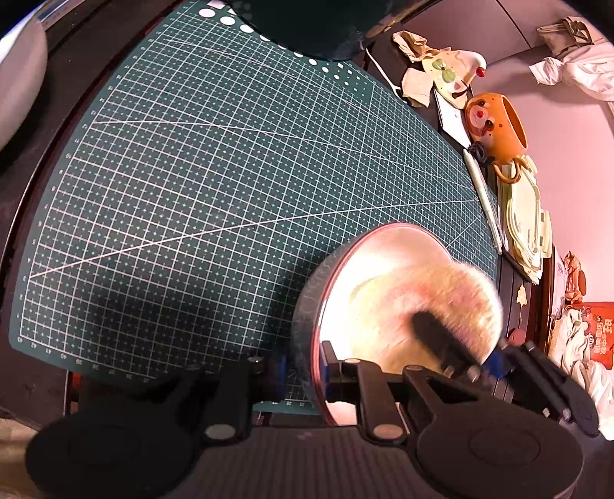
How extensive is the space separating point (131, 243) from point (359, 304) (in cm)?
12.7

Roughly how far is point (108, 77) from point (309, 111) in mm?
146

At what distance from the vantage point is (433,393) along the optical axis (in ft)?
0.246

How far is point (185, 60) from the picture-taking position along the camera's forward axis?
0.136 meters

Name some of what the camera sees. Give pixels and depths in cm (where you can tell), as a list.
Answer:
- pale yellow sponge (441,292)
- green cutting mat (192,172): 14.5 cm
- shiny metal bowl (368,276)

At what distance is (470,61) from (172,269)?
0.413 meters

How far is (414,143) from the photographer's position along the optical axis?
0.800 ft

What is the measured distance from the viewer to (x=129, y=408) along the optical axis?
0.061 metres

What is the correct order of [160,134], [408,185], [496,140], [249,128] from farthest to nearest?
[496,140], [408,185], [249,128], [160,134]

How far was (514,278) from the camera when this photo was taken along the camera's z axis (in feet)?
1.216

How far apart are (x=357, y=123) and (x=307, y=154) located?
0.065 metres

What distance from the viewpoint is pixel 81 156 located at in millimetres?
110

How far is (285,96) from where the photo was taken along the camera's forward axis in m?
0.174

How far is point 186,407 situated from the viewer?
0.070m

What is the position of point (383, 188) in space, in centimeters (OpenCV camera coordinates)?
(6.5, -7.5, 21.8)

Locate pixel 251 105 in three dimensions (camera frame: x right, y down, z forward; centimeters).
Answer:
(-3.5, -11.7, 16.1)

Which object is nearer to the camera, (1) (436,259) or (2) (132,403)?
(2) (132,403)

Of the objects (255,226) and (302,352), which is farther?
(255,226)
